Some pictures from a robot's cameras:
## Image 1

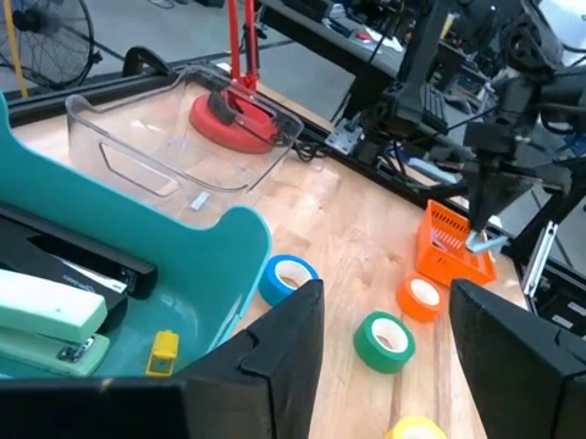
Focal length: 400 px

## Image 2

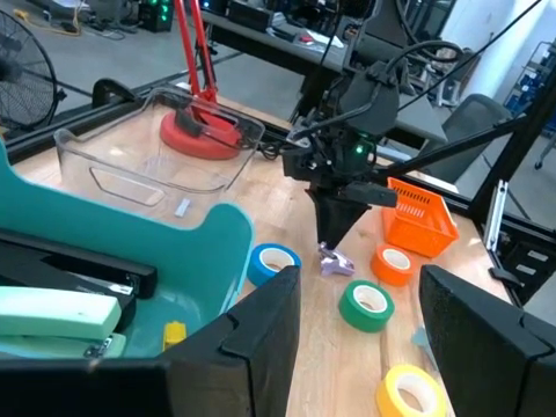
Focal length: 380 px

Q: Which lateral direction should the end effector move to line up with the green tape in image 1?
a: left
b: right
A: b
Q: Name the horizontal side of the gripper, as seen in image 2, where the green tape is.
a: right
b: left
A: a
